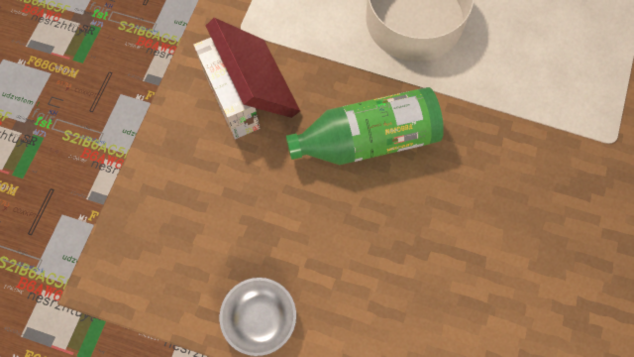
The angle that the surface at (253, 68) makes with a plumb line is 34°.
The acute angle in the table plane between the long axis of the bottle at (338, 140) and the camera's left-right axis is 14°.
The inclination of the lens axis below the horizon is 70°.
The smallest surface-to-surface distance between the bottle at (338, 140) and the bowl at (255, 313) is 145 mm.
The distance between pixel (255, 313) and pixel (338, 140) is 221 mm.
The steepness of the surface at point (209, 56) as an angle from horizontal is 0°.
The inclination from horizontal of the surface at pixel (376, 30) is 89°.
